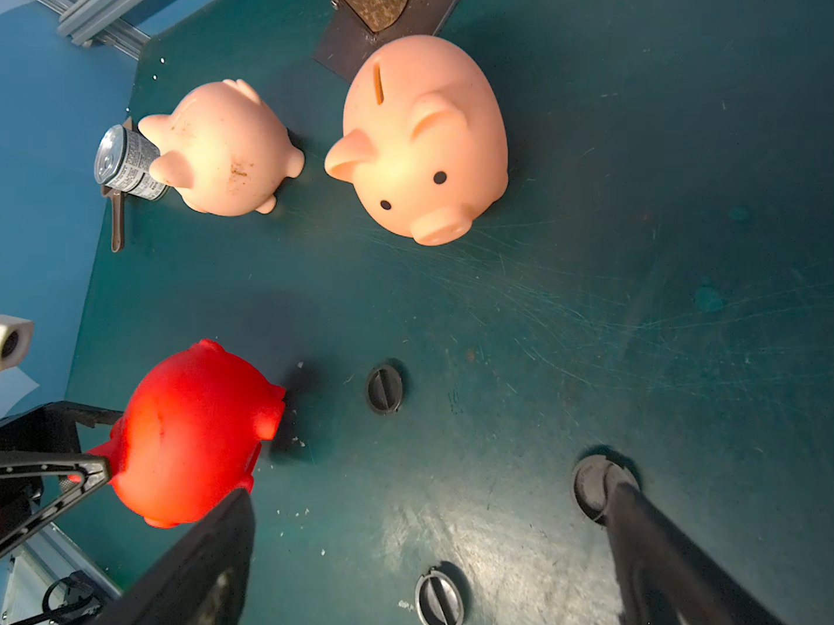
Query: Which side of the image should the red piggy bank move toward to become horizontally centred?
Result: Right.
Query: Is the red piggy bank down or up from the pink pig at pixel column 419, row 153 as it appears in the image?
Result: Down.
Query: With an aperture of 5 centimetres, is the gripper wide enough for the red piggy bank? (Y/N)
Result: N.
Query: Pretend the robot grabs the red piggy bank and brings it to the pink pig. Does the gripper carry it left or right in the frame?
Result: Right.
